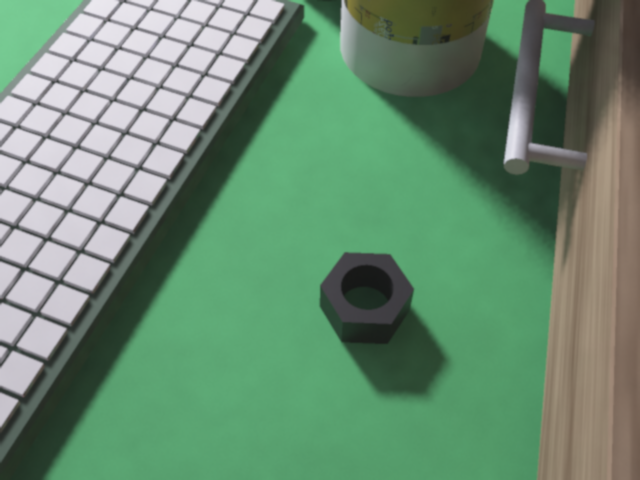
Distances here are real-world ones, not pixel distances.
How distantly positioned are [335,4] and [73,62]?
172 millimetres

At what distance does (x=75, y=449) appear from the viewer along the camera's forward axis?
1.151 ft

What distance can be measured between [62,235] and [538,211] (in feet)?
0.810

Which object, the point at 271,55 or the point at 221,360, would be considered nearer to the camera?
the point at 221,360

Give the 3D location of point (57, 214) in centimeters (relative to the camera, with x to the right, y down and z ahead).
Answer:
(-13.2, -1.3, 40.2)

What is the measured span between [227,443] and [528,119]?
0.659 ft

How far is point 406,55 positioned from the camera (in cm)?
45.0

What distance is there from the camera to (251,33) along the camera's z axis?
0.481 metres

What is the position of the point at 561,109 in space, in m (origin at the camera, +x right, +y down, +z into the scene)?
(0.142, -0.077, 0.471)

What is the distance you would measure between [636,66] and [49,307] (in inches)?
10.98

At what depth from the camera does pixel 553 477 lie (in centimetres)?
30.0

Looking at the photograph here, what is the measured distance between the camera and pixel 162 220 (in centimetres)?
40.6

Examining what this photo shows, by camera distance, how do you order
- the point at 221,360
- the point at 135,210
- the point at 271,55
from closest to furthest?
the point at 221,360 < the point at 135,210 < the point at 271,55

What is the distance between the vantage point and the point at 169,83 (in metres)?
0.456

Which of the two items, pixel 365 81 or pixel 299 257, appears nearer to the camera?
pixel 299 257

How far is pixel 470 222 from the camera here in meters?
0.423

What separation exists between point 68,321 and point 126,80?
0.519 ft

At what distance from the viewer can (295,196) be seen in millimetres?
432

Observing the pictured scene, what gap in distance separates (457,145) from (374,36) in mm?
77

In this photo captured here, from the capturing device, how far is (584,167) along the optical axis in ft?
1.180

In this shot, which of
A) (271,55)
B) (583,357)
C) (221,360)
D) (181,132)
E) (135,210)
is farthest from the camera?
(271,55)

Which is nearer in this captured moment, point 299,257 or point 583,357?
point 583,357

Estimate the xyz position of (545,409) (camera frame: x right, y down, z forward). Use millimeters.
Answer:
(96, 72, 340)
